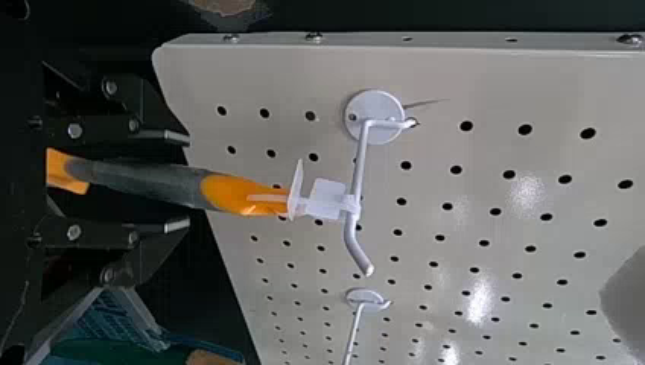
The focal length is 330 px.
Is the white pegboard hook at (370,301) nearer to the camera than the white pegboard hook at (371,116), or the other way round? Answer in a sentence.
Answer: Comparing how far the white pegboard hook at (371,116) and the white pegboard hook at (370,301) are from the camera, the nearer is the white pegboard hook at (371,116).
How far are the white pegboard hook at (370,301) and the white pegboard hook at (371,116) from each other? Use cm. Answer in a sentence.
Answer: Measured point to point, the white pegboard hook at (370,301) and the white pegboard hook at (371,116) are 18.0 centimeters apart.
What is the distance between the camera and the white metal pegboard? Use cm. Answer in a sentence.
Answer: The distance from the camera to the white metal pegboard comes out to 21.4 centimeters.
